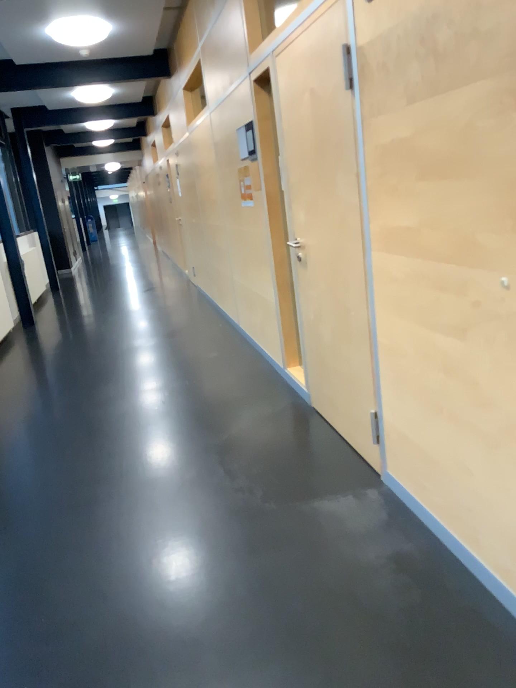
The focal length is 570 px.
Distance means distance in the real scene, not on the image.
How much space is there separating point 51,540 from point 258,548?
3.06 feet

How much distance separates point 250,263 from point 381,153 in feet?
8.00

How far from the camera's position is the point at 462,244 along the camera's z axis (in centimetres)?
166

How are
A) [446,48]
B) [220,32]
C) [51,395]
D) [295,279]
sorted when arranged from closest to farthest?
[446,48]
[295,279]
[220,32]
[51,395]

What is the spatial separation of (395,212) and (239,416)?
1.88 metres

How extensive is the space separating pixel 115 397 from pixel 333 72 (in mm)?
2737

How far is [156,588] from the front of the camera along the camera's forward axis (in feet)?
6.78

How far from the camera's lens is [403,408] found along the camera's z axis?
7.48ft

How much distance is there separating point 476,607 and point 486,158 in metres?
1.37

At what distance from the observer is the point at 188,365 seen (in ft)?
15.4

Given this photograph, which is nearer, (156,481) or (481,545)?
(481,545)

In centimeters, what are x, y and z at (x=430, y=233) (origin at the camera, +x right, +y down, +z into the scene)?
(56, -33, 183)

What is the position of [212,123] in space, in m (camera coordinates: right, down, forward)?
(-0.37, -1.79, 4.78)

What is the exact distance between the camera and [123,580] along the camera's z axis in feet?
6.99

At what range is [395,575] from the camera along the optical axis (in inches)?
78.3

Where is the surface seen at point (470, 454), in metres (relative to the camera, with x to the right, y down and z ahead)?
(0.69, 0.38, 1.82)

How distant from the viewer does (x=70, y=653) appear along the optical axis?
181cm

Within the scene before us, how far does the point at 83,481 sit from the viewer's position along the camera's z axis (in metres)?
2.96

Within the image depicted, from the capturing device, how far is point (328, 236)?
107 inches

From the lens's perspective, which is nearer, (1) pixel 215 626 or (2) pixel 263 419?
(1) pixel 215 626

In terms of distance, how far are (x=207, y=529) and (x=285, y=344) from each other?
68.2 inches

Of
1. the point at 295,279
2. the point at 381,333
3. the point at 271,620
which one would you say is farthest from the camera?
the point at 295,279

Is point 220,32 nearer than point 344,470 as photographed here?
No
